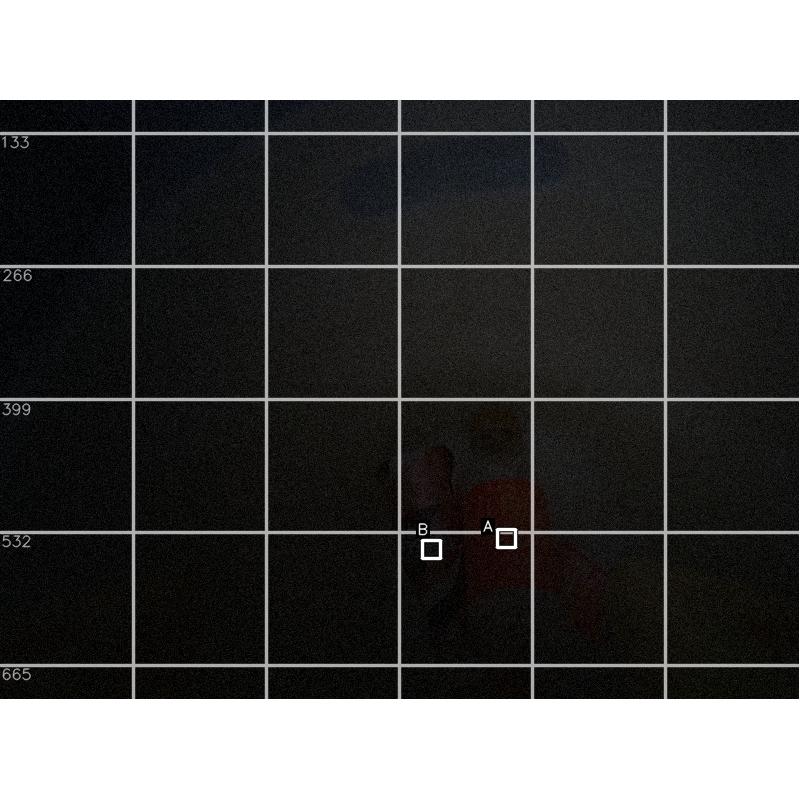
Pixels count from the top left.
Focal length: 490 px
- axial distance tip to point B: 18.8 cm.
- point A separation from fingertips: 22.0 cm.
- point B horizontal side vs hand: Right.
